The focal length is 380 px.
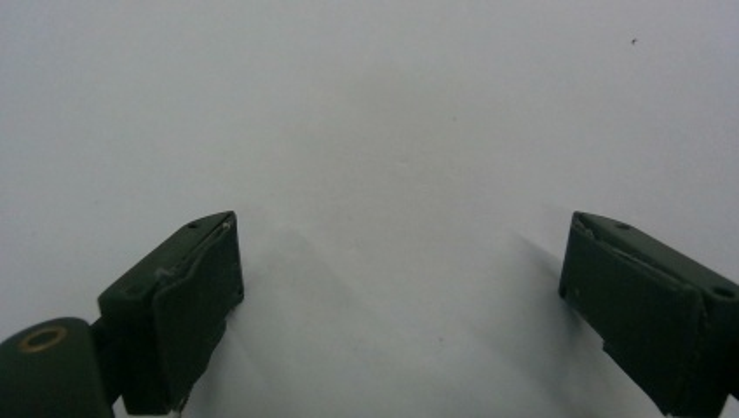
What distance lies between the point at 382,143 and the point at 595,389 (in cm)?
8.8

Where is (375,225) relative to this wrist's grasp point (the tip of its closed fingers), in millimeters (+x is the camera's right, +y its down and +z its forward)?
(-7, -2, -2)

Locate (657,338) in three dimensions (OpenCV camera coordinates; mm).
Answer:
(48, 22, 63)

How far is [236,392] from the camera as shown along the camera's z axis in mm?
90

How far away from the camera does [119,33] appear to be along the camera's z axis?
0.150 meters

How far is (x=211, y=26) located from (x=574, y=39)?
0.145m

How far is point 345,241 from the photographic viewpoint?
0.355 feet

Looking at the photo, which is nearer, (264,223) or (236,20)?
(264,223)

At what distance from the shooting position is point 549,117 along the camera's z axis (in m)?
0.130

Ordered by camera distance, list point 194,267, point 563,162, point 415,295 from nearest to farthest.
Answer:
point 194,267 → point 415,295 → point 563,162

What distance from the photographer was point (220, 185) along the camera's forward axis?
4.59 inches

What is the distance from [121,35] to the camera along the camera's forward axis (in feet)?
0.491

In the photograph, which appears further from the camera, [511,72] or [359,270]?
[511,72]

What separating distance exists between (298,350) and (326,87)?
90 millimetres

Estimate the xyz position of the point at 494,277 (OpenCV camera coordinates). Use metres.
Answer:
(0.034, 0.019, 0.103)

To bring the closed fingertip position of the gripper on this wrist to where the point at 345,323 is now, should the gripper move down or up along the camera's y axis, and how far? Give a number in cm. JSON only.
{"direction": "down", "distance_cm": 2.3}

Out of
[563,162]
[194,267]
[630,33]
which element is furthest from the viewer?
[630,33]

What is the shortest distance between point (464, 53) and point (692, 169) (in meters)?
0.086

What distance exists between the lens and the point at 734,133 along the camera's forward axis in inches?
5.01

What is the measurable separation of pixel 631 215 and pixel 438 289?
6.4cm

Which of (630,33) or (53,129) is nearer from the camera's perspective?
(53,129)

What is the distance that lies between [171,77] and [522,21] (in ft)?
0.456

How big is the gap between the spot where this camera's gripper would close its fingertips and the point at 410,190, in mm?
13

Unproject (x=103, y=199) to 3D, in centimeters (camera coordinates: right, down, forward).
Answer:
(-8.0, -0.3, 11.4)

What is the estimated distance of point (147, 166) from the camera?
12.0 centimetres

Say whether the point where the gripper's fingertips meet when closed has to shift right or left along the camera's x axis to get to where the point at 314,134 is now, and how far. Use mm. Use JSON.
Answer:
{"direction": "left", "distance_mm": 27}

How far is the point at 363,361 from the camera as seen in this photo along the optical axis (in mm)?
93
